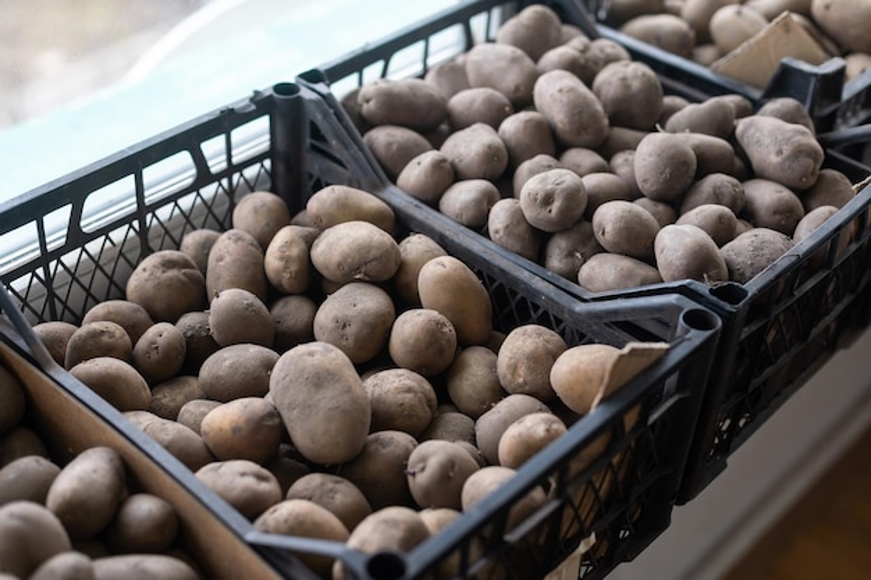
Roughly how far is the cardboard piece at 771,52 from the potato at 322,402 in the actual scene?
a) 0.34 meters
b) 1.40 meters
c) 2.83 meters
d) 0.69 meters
d
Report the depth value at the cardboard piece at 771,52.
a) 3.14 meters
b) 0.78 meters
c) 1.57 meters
c
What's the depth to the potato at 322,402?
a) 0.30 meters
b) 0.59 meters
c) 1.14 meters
c
